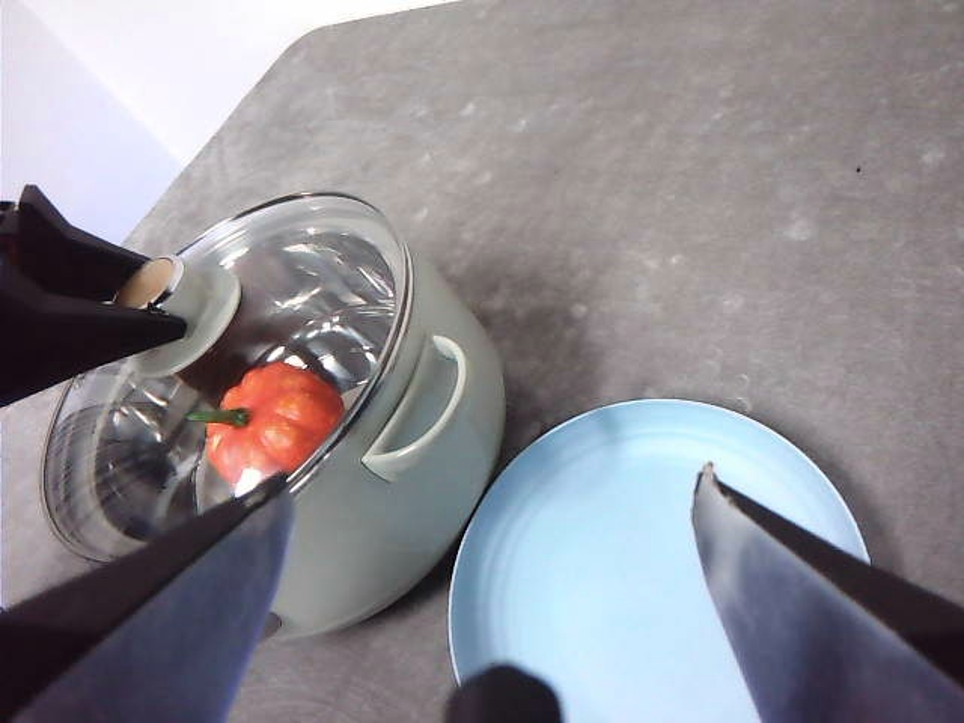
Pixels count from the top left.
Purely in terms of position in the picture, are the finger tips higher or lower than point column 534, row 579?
In the picture, the finger tips appear higher than point column 534, row 579.

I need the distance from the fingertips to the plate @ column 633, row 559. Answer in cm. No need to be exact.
Roughly 24 cm.

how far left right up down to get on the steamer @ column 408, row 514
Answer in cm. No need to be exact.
Slide 4 cm to the left and 12 cm down.

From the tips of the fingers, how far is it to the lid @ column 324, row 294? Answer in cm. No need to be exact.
That's about 35 cm.

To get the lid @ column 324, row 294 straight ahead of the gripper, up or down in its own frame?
To aim directly at the lid @ column 324, row 294, the end effector must shift, in its own frame, down.

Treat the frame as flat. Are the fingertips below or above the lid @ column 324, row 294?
In the frame, the fingertips are below the lid @ column 324, row 294.

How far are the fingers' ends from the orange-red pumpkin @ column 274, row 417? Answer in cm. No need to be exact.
27 cm.

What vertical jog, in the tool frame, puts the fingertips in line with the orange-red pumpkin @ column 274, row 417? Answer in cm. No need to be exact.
The up/down offset of the orange-red pumpkin @ column 274, row 417 from the tool axis, in gripper coordinates, is 9 cm down.

